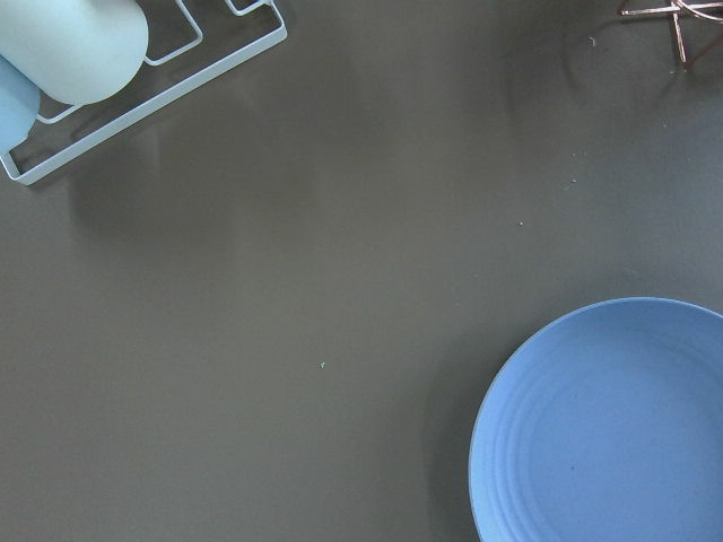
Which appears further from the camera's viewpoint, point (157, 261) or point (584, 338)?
point (157, 261)

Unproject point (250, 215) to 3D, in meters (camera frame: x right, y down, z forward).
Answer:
(-0.081, -0.043, 0.379)

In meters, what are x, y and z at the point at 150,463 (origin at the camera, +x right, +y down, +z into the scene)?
(-0.147, 0.132, 0.365)

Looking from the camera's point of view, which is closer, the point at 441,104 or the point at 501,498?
the point at 501,498

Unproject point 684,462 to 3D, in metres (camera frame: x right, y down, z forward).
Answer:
(0.216, 0.126, 0.350)

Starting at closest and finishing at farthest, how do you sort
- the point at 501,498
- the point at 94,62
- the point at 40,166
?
the point at 94,62 → the point at 501,498 → the point at 40,166

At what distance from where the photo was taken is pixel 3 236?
0.383m

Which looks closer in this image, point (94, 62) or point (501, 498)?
point (94, 62)

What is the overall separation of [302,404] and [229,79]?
243 millimetres

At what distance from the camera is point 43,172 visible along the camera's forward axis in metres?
0.383

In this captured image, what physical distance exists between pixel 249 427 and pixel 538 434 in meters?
0.198

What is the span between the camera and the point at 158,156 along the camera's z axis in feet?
1.265

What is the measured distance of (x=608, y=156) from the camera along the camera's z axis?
1.231ft

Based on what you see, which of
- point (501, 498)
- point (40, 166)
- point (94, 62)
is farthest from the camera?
point (40, 166)

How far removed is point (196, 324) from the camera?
1.224 feet

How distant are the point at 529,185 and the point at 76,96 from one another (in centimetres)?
29.4

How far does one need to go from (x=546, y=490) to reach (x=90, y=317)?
33.8 cm

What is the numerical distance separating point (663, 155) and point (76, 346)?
1.444ft

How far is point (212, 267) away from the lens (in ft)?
1.235

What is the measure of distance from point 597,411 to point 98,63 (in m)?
0.373

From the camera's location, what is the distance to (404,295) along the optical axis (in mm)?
371

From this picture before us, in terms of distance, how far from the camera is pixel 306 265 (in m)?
0.375

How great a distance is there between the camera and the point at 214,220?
380mm
